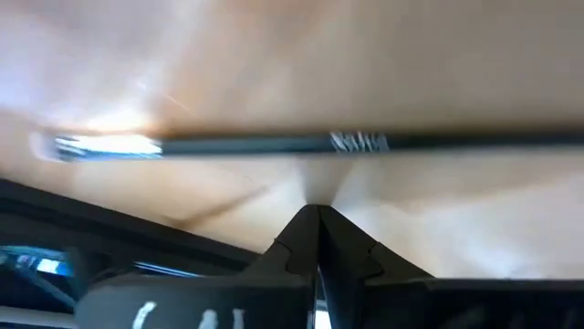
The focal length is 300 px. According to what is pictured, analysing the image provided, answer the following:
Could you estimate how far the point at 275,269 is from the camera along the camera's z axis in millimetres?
61

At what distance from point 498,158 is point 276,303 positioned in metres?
0.07

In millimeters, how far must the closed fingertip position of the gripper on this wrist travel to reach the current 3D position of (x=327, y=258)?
25

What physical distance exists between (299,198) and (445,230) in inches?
2.03

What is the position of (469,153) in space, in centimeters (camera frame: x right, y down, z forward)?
(4.4, -0.4, 7.3)

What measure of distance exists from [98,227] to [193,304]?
11.7 centimetres

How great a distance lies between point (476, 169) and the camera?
3.01 inches

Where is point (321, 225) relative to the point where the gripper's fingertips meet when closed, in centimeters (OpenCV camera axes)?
(-0.2, -0.2, -2.2)

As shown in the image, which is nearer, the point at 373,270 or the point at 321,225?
the point at 373,270

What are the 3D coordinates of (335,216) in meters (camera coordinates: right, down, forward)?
(0.013, 0.015, 0.093)

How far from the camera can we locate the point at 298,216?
9.2cm

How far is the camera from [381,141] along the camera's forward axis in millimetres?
74

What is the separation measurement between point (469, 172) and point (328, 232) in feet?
0.13

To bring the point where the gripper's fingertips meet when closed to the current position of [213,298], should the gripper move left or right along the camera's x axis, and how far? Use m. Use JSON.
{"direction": "left", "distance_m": 0.020}

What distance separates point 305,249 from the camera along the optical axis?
7.0 centimetres

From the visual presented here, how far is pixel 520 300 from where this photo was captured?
3.6cm

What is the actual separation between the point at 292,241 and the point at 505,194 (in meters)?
0.06

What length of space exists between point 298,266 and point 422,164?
0.04 m

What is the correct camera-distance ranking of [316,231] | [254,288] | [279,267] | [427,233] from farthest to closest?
[427,233]
[316,231]
[279,267]
[254,288]

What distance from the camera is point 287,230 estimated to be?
0.08 meters

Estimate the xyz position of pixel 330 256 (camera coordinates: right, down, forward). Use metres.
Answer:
(0.010, 0.025, 0.082)

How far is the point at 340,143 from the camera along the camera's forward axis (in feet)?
0.25

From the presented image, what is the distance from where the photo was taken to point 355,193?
0.300 feet

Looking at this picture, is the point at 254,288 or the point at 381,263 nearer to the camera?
the point at 254,288

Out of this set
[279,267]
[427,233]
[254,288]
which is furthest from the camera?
[427,233]
